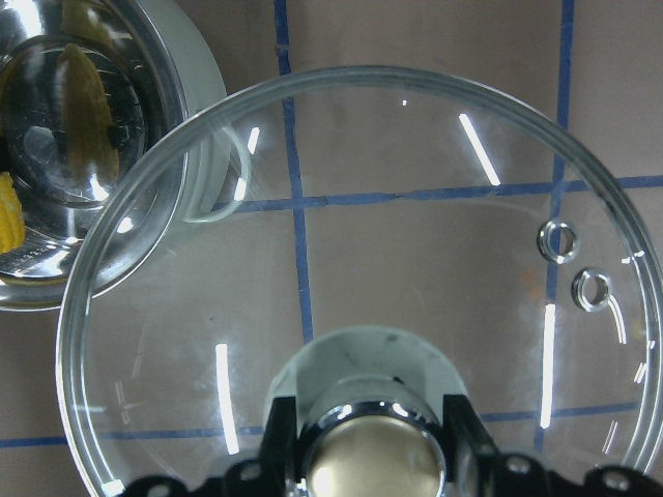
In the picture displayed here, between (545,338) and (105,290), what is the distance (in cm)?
39.4

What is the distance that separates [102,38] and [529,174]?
1.200 feet

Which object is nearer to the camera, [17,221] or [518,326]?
[17,221]

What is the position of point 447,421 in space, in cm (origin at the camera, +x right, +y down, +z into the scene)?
(3.5, 5.3, 14.8)

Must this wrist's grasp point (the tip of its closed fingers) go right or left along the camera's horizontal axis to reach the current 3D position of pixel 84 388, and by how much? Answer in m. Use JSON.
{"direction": "left", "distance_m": 0.114}

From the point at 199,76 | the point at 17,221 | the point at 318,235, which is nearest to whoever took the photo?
the point at 199,76

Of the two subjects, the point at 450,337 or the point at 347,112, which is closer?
the point at 347,112

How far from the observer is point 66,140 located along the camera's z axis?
15.21 inches

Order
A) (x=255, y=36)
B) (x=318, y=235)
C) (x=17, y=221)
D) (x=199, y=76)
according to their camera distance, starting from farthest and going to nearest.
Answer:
(x=318, y=235) → (x=255, y=36) → (x=17, y=221) → (x=199, y=76)

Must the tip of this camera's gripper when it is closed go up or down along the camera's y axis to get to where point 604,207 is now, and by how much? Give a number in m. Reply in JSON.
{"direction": "up", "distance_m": 0.074}

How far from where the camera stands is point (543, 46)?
15.78 inches

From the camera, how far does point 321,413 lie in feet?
0.45

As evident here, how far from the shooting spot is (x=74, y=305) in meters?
0.20

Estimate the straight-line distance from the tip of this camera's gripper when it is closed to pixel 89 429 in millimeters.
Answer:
119

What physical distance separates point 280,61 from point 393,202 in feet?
0.51

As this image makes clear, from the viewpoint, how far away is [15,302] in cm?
32.3

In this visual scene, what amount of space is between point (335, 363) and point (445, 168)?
31.3 centimetres

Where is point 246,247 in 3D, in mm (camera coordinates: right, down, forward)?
(-82, -1, 449)

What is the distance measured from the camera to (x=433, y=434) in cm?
13.5

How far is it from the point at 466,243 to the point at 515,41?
0.18 m

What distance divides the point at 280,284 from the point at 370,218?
106 millimetres

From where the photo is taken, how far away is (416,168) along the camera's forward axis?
0.43 m

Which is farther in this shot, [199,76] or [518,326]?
[518,326]

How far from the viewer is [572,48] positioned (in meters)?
0.40

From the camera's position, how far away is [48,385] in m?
0.49

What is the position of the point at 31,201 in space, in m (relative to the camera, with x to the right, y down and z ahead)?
(-0.248, -0.039, 0.394)

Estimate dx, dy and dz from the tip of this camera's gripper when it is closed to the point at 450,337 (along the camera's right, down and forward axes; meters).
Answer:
(0.102, 0.029, 0.313)
